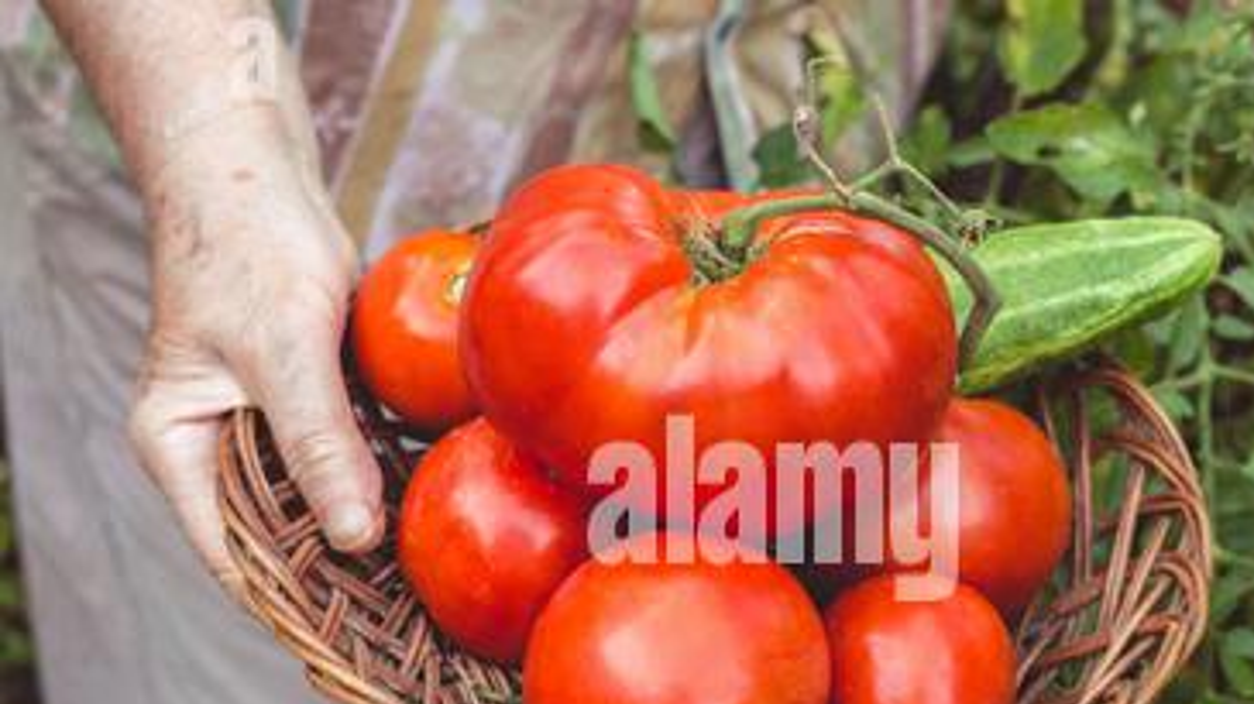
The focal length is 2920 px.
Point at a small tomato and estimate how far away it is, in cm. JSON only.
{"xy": [675, 681], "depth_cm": 79.4}
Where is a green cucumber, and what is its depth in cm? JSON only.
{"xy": [1080, 286], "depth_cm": 89.6}
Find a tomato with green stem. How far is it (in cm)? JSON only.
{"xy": [702, 331], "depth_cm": 79.8}
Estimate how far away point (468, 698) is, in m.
0.881
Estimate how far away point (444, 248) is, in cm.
91.2
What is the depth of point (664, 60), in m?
1.060
